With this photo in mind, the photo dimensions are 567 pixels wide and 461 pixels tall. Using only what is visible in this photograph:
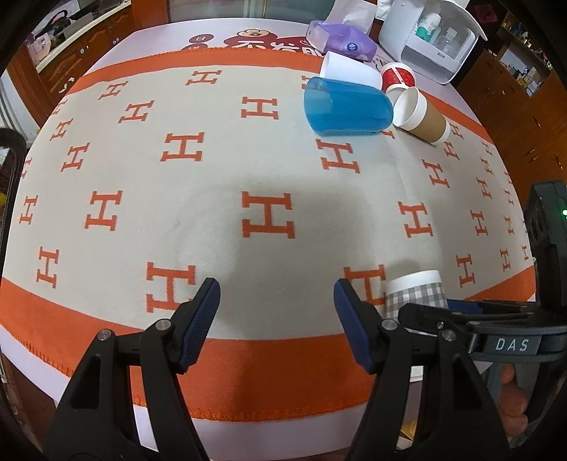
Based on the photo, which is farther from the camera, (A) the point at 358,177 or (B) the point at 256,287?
(A) the point at 358,177

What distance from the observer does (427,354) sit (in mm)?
59

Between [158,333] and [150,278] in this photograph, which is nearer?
[158,333]

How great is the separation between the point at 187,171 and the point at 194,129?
0.203 ft

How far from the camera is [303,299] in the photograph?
0.179 metres

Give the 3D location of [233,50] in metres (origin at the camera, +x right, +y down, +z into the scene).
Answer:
(-0.088, -0.335, 0.318)

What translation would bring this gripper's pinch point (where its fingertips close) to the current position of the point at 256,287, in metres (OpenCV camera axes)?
(-0.018, 0.019, 0.046)

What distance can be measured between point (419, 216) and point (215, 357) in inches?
10.59

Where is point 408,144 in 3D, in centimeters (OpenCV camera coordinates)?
(20.3, -12.4, 28.0)

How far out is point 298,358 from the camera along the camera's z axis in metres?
0.158

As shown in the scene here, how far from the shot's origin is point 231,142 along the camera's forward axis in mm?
228

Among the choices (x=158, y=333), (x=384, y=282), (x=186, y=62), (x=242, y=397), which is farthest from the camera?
(x=186, y=62)

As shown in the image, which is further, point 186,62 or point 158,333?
point 186,62

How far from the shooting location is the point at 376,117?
0.752 feet

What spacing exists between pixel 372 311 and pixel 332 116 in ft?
0.672

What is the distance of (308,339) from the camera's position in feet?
0.545

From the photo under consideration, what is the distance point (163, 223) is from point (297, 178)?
141 millimetres

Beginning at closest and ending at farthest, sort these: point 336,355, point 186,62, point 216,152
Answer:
1. point 336,355
2. point 216,152
3. point 186,62

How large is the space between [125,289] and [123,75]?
397 mm

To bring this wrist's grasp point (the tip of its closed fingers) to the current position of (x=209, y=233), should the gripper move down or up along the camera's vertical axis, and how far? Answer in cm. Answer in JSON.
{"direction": "up", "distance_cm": 2.6}

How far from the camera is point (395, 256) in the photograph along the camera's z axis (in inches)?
8.11

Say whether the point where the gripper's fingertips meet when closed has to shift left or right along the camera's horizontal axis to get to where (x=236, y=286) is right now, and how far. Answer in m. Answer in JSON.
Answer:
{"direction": "left", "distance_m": 0.035}

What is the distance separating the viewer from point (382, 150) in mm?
261

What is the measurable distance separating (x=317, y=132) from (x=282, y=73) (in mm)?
148

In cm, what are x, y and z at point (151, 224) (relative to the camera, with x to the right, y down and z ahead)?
(-12.0, 0.1, 18.2)

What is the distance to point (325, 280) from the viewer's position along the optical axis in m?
0.187

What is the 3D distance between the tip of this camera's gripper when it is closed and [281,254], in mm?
60
